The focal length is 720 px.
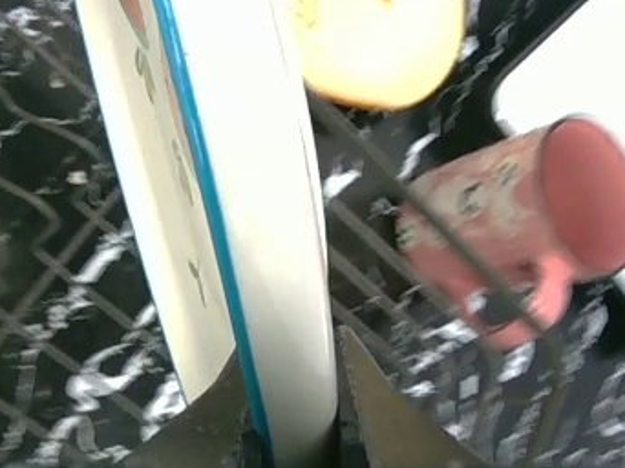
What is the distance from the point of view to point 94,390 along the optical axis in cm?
34.0

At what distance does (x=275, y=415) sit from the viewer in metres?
0.088

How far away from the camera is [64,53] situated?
363 millimetres

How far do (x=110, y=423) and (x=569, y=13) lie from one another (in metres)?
0.373

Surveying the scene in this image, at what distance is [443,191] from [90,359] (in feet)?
0.706

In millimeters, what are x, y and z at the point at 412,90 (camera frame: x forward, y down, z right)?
(460, -92, 64)

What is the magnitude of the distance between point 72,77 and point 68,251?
0.293 ft

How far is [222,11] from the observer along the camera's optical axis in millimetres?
76

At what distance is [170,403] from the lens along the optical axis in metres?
0.358

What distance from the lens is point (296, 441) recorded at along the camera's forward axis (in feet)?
0.297

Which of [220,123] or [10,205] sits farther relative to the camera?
[10,205]

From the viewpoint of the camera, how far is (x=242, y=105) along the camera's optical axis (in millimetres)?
77

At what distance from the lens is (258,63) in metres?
0.077

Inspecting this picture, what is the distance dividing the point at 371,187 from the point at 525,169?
0.113m

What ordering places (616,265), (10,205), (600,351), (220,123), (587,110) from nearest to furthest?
(220,123) → (10,205) → (616,265) → (587,110) → (600,351)

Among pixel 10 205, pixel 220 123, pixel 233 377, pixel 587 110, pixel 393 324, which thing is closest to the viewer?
pixel 220 123

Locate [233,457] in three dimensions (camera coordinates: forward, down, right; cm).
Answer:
(7.8, 2.5, -0.9)

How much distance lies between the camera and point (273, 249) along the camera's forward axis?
3.18 inches

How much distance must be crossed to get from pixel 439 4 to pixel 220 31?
450mm

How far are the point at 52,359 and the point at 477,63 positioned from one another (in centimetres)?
36.0

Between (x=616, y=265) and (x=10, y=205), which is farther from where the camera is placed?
(x=616, y=265)

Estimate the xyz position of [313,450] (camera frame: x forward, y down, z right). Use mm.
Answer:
(92, 28, 0)

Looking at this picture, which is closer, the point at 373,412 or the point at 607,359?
the point at 373,412
